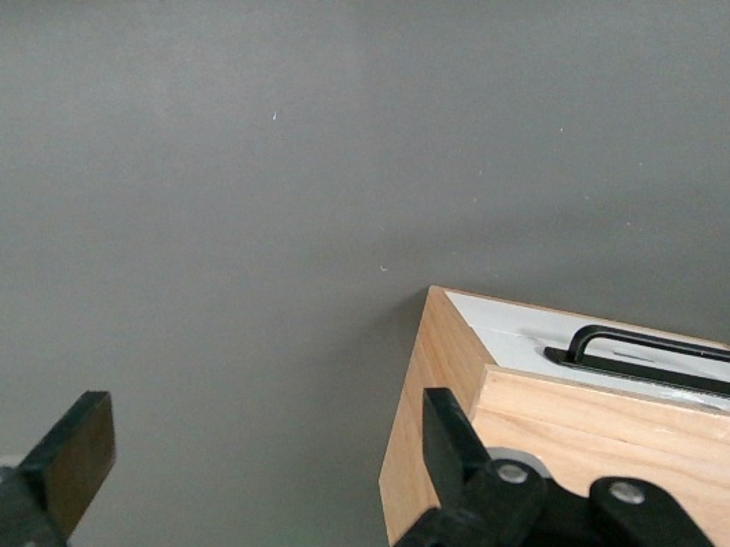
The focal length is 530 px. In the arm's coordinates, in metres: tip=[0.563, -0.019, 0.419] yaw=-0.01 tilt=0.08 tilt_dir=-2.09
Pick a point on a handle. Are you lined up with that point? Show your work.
Handle: at (656, 340)
Where the gripper would land: (309, 218)
Gap right in the image ≈ 0.286 m
Gap up in the image ≈ -0.079 m
Image right, in the arm's axes = (cos(yaw), sin(yaw)) = (cos(-0.01), sin(-0.01)) = (1.000, -0.010)
Image up, in the arm's axes = (-sin(yaw), cos(yaw)) = (0.010, 1.000)
Move = gap right * image right + gap up * image up = 0.286 * (1.000, -0.010) + (-0.079) * (0.010, 1.000) = (0.285, -0.082) m
Target = tip + move = (0.563, -0.019) + (0.285, -0.082) = (0.848, -0.101) m
Length of the move = sqrt(0.285^2 + (-0.082)^2) = 0.297 m
Lined up (within 0.02 m)? 0.297 >= 0.02, so no
